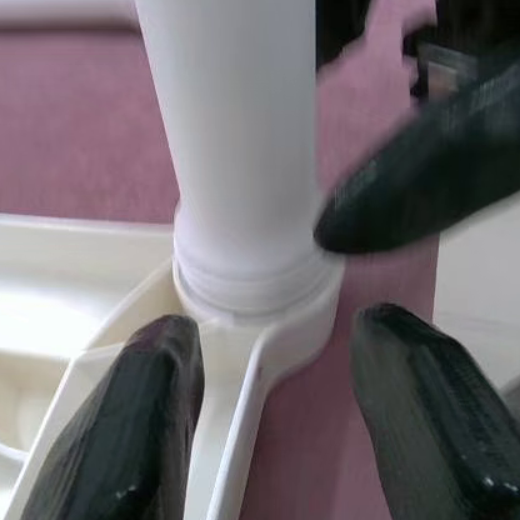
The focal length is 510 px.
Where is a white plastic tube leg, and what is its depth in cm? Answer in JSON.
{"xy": [230, 50], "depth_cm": 10.8}
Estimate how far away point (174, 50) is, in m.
0.109
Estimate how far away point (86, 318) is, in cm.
20.6
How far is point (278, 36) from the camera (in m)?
0.110
